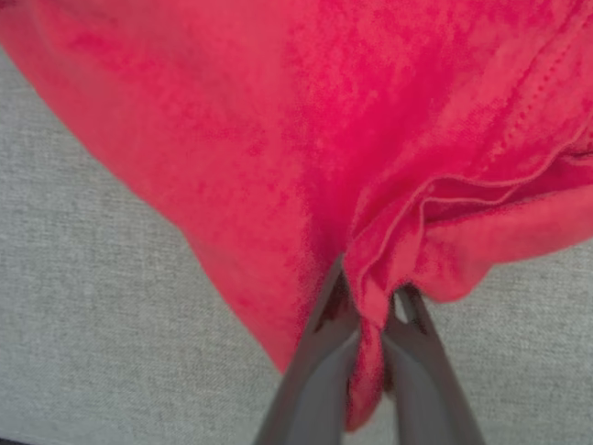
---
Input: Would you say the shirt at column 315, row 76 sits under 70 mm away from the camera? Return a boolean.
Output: false
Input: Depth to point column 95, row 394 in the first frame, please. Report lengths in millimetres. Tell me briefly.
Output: 159 mm from the camera.
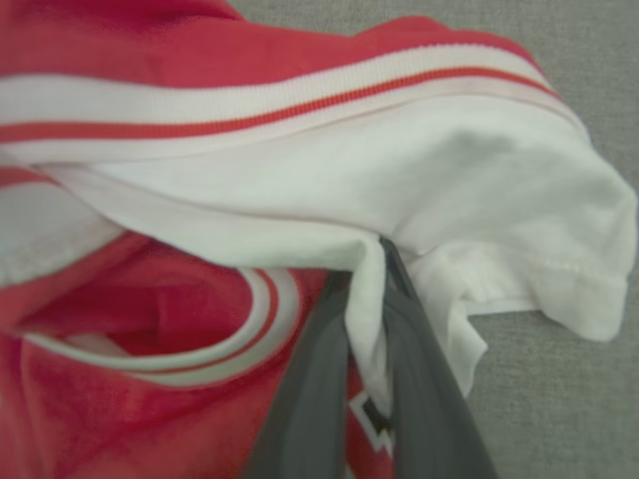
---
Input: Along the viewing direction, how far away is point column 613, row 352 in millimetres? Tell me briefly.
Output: About 87 mm.
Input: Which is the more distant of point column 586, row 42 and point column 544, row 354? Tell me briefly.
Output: Looks like point column 586, row 42.
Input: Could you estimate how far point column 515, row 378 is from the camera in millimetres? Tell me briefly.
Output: 91 mm or so.
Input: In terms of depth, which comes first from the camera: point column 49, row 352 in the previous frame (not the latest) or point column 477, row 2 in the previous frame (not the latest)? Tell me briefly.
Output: Point column 477, row 2 in the previous frame (not the latest).
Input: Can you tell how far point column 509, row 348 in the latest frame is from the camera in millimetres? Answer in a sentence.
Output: It's 93 mm away.
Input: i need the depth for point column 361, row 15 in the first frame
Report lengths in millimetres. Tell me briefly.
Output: Close to 118 mm.
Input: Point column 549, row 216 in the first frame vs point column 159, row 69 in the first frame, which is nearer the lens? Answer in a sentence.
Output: Point column 549, row 216 in the first frame is in front.
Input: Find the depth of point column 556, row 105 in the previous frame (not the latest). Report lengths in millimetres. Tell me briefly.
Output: Approximately 102 mm.
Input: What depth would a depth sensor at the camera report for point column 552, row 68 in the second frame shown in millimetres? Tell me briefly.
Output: Approximately 111 mm.
